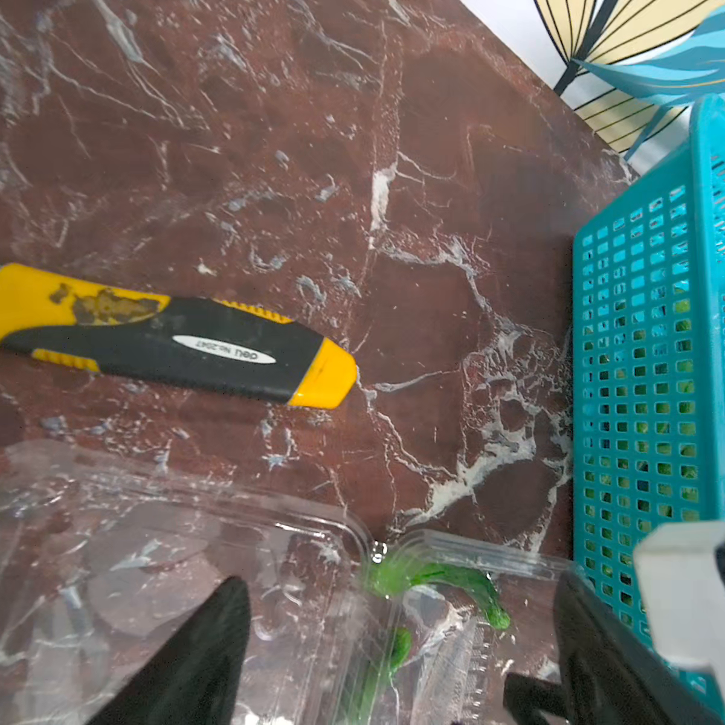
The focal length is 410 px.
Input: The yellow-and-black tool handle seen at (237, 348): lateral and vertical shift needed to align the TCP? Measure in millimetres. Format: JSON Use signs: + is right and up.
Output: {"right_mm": -65, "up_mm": 19}
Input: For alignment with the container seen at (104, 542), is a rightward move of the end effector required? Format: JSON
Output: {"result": false}
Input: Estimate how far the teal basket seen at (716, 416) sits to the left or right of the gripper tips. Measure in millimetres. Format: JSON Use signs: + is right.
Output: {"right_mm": 160}
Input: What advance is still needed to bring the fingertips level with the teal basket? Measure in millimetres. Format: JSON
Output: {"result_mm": 108}
